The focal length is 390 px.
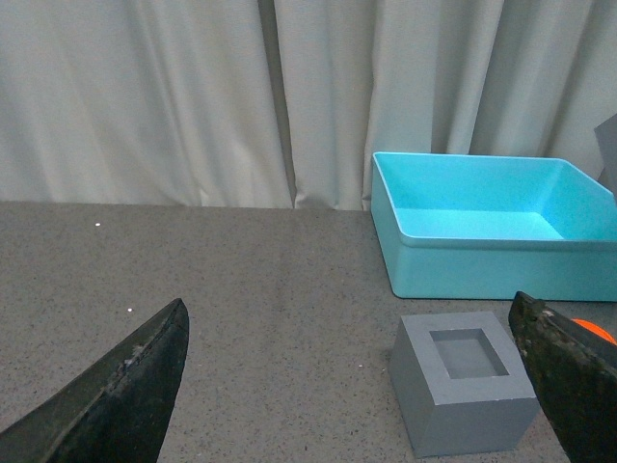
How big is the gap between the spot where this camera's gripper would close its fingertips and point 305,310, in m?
0.376

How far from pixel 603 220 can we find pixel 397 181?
29.8 cm

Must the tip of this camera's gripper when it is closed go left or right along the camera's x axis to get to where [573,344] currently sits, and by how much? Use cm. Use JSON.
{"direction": "right", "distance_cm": 4.4}

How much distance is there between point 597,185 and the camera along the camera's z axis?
0.559 m

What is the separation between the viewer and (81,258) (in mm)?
541

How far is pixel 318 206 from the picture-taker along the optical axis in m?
0.661

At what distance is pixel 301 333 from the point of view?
0.440 m

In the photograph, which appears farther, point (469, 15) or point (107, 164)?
point (107, 164)

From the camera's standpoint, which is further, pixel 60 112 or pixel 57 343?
pixel 60 112

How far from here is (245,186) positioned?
0.655 m

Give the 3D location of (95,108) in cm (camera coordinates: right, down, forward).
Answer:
(-31.7, -19.3, 57.1)

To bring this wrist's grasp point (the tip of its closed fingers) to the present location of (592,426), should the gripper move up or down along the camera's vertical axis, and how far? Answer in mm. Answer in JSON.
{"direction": "down", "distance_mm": 19}

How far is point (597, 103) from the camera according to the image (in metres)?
0.585

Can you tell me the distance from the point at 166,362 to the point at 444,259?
408 millimetres

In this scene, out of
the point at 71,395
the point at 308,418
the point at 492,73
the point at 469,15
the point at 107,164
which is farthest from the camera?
the point at 107,164

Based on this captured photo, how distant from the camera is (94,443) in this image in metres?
0.062

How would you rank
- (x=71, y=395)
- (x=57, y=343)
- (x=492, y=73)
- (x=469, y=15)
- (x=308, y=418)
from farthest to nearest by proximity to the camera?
(x=492, y=73) > (x=469, y=15) > (x=57, y=343) > (x=308, y=418) > (x=71, y=395)

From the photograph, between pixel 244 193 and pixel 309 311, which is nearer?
pixel 309 311

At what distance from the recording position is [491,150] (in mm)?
645

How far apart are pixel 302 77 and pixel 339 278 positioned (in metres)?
0.278

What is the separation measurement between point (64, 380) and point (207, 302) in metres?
0.165

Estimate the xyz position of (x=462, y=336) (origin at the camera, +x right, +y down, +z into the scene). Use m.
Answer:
(0.139, 0.089, 0.346)

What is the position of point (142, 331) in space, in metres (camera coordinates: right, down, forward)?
(-0.036, 0.020, 0.083)

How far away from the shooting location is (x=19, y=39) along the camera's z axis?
526 mm

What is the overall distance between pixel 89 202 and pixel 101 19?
0.977 feet

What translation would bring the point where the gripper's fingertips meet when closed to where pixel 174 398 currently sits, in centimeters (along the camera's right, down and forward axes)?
(-4.2, 1.9, -1.2)

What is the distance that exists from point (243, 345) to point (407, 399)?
180 mm
